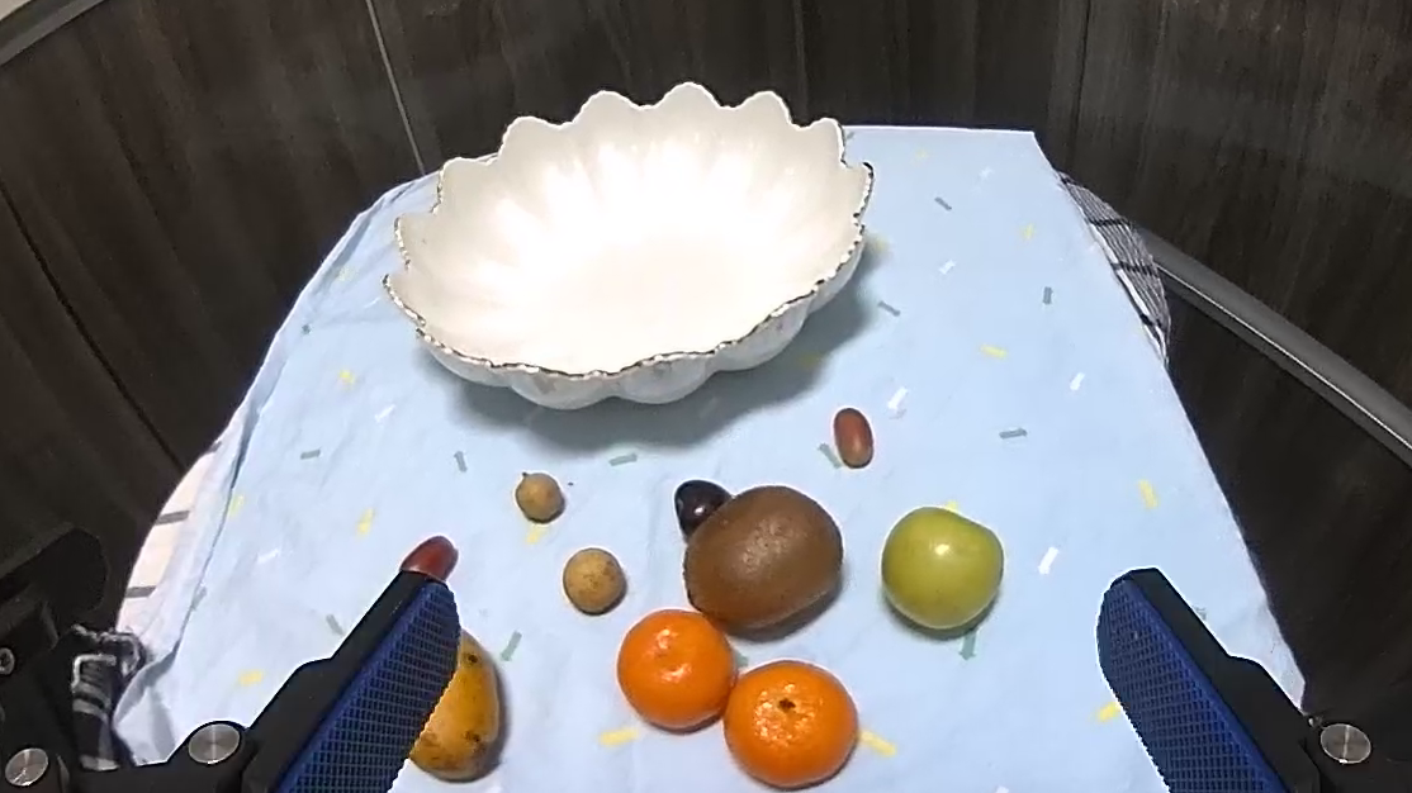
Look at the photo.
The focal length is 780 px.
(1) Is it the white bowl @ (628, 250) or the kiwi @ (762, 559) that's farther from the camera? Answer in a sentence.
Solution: Of the white bowl @ (628, 250) and the kiwi @ (762, 559), the one farther from the camera is the white bowl.
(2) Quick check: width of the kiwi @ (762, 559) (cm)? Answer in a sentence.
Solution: Measured across, the kiwi @ (762, 559) comes to 6.2 cm.
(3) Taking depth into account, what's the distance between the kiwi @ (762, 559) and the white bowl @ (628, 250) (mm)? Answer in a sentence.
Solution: Going straight from the kiwi @ (762, 559) to the white bowl @ (628, 250) covers 279 mm.
